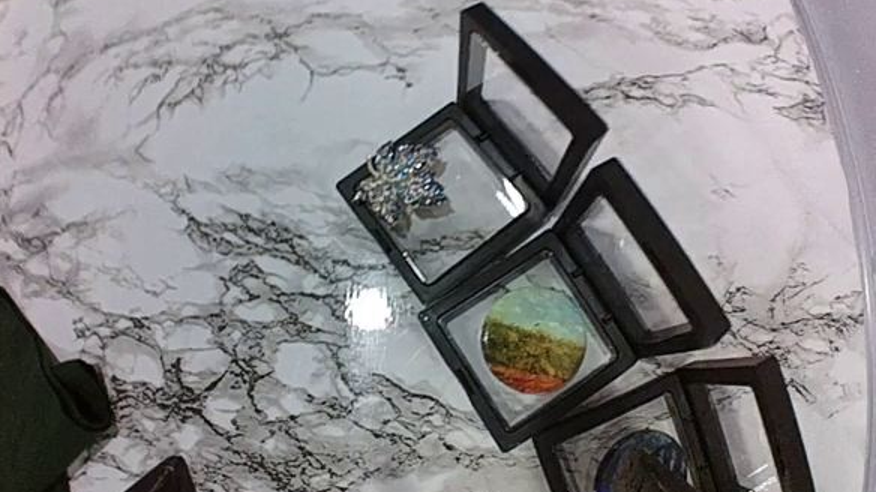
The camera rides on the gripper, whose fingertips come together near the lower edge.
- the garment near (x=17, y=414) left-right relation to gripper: left
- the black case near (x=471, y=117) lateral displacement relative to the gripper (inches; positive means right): +1.3
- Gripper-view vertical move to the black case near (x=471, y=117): up
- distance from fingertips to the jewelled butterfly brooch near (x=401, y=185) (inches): 5.8
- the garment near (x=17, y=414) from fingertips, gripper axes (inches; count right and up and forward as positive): -8.4, -3.9, +3.6
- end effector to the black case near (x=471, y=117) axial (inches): 6.8
